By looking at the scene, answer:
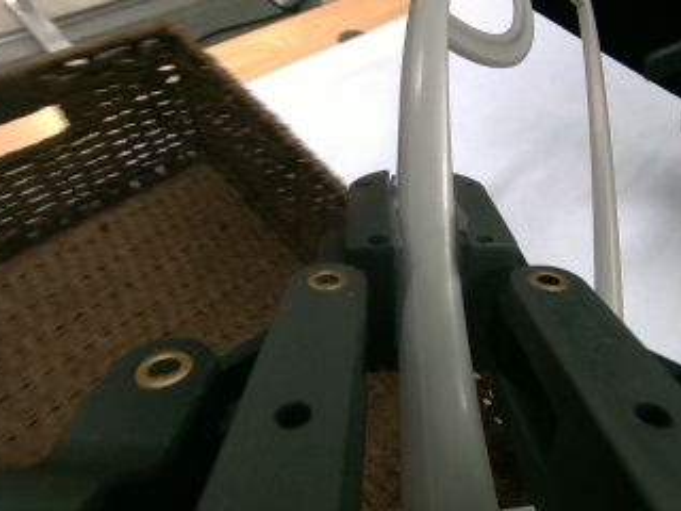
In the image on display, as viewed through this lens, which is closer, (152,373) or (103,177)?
(152,373)

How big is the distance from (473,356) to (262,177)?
277 mm

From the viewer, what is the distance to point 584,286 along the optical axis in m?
0.076

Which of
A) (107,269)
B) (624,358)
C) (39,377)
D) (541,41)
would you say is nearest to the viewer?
(624,358)

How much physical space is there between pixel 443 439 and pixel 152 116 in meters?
0.366

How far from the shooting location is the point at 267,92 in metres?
0.484

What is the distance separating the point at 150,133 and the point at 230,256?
0.387 ft

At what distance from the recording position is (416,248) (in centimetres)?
8.9

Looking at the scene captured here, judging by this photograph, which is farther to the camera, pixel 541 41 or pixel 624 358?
pixel 541 41

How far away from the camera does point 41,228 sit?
1.197 feet

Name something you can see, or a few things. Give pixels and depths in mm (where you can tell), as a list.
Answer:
- basket [94,160]: 364 mm
- hanger [424,96]

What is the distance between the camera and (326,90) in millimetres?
494

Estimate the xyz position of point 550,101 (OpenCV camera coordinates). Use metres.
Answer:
(0.249, -0.184, 0.526)

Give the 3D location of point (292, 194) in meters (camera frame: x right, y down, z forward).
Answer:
(-0.032, -0.041, 0.320)

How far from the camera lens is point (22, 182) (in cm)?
33.7

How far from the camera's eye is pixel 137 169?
15.44 inches

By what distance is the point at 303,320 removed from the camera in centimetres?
7.2

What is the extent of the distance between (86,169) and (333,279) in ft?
1.127
